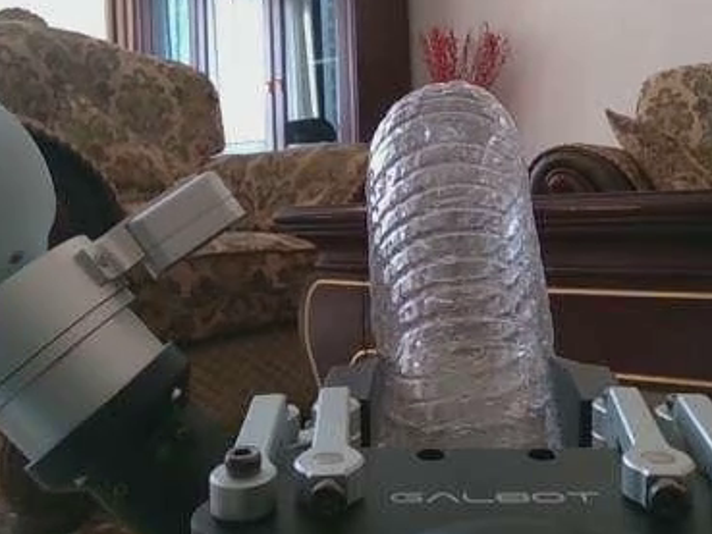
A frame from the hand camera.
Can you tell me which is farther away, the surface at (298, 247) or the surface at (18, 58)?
the surface at (18, 58)
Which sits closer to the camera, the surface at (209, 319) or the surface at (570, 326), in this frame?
the surface at (570, 326)
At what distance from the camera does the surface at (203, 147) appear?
around 2.21 m
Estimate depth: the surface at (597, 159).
around 2.01 m
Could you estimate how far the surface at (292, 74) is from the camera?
around 3.45 m
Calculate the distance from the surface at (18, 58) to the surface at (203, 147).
around 0.54 m
